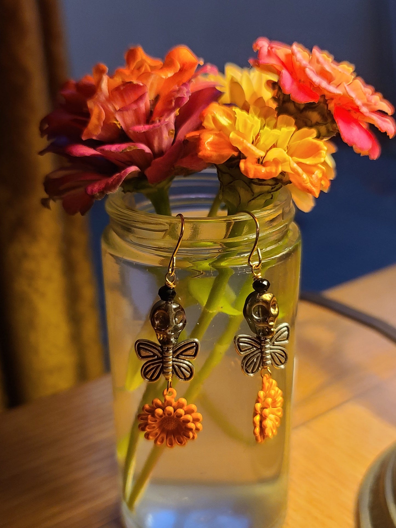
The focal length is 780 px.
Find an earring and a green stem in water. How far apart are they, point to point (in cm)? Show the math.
Earring: at (168, 365), depth ~ 23.8 cm
Green stem in water: at (197, 382), depth ~ 25.8 cm
Gap across the image ~ 1.2 cm
Depth gap = 25.8 - 23.8 = 2.0 cm
Straight-line distance = sqrt(gap across the image**2 + depth gap**2) = sqrt(1.2**2 + 2.0**2) = 2.3 cm
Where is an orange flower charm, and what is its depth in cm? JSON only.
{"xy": [267, 410], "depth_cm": 24.8}
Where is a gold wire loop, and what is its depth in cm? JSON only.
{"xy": [173, 259], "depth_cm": 23.8}
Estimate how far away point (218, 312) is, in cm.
25.3
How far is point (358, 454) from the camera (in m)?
0.327
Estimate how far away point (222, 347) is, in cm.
25.8
